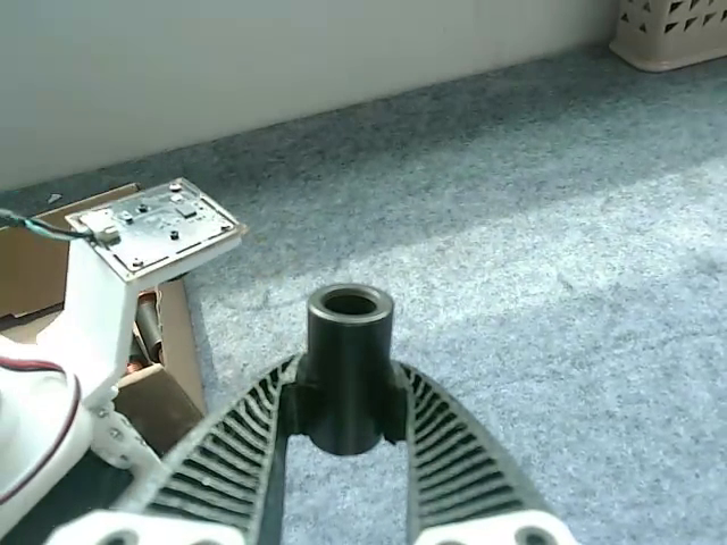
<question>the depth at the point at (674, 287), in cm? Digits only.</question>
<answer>26.9</answer>
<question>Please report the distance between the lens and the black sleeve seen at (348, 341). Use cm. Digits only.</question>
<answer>11.1</answer>
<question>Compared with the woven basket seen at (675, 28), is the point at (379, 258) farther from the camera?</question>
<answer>No</answer>
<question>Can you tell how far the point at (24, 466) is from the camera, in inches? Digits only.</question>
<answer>5.7</answer>
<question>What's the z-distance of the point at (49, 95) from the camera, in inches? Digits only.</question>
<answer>15.7</answer>
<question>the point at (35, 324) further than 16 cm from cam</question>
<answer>Yes</answer>
